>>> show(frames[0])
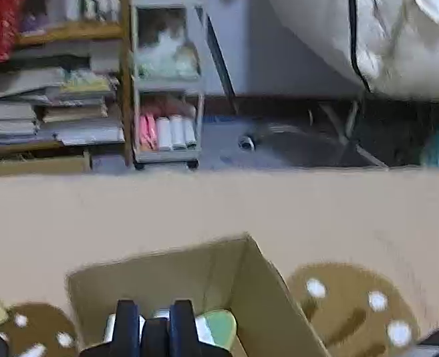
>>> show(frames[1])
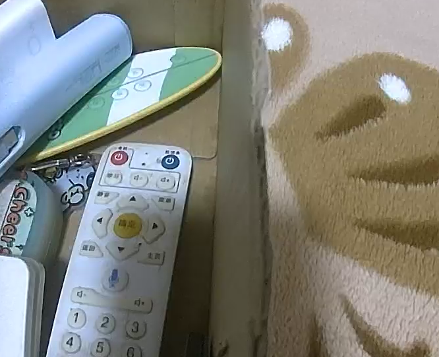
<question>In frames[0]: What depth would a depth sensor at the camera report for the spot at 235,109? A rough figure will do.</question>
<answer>1.55m</answer>
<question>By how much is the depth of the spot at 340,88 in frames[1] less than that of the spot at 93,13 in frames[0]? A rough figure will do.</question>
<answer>0.81m</answer>
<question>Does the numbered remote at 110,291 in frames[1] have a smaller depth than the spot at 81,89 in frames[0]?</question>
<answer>yep</answer>
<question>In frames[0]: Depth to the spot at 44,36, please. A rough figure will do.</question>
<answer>0.96m</answer>
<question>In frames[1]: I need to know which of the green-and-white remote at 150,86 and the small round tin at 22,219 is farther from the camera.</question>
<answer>the green-and-white remote</answer>
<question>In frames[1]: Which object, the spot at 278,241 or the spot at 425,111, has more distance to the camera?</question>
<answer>the spot at 425,111</answer>
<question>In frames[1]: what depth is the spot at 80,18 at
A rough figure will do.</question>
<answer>0.20m</answer>
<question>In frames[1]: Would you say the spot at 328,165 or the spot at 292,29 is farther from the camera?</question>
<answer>the spot at 292,29</answer>
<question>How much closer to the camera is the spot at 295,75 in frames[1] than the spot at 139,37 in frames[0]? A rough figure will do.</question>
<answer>0.86m</answer>
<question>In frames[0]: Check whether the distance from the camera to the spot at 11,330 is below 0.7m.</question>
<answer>yep</answer>
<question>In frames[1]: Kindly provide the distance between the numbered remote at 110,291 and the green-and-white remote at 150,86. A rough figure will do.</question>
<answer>0.10m</answer>
